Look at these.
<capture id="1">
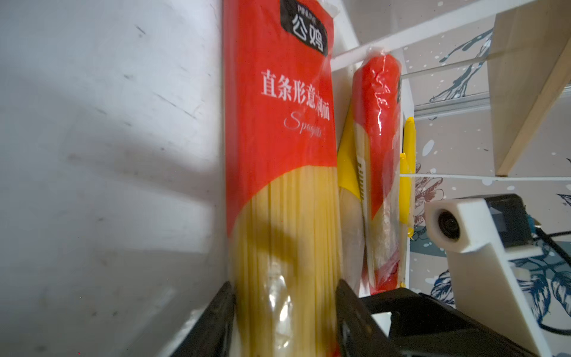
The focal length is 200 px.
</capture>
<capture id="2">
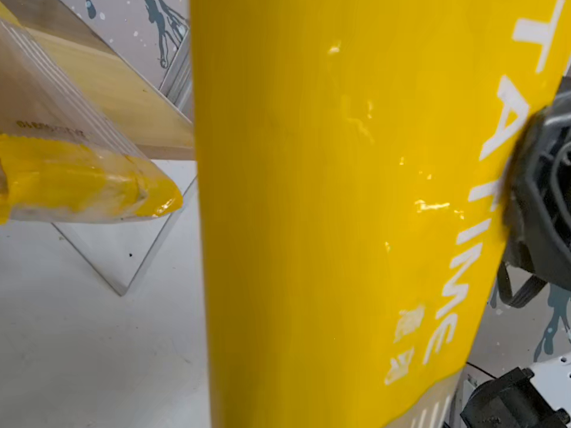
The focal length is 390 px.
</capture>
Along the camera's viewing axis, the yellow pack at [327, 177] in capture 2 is 6.1 cm out.
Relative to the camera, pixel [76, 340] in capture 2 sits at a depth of 32.6 cm.
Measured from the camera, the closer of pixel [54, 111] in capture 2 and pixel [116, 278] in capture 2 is pixel [54, 111] in capture 2.
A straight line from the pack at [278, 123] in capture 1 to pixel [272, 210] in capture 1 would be 3.8 cm long.
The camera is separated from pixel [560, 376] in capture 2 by 34.3 cm.
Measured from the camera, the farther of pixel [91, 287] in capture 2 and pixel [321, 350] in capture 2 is pixel [91, 287] in capture 2.
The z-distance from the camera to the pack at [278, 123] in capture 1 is 9.7 cm.
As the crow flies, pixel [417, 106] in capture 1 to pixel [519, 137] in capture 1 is 69.9 cm.
